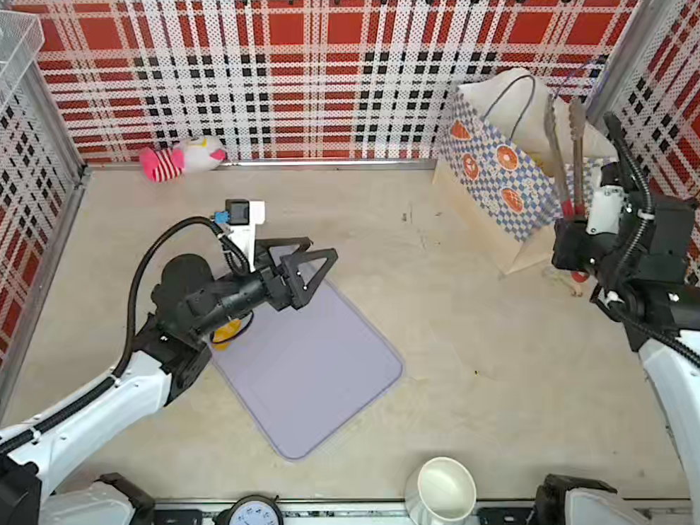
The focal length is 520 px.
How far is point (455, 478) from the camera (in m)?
0.80
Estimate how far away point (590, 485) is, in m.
0.66
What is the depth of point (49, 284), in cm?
103.7
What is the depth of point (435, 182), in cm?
118.5
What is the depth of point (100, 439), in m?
0.51
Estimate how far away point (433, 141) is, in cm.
126.1
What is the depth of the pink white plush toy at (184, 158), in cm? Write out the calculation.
Real span ~ 18.8 cm
Opposite edges: (142, 167), (225, 149)
Span in the image = sqrt((225 - 142)**2 + (167 - 149)**2) = 85 px
Distance = focal length * real span / span in the image = 520 * 18.8 / 85 = 115.0 cm
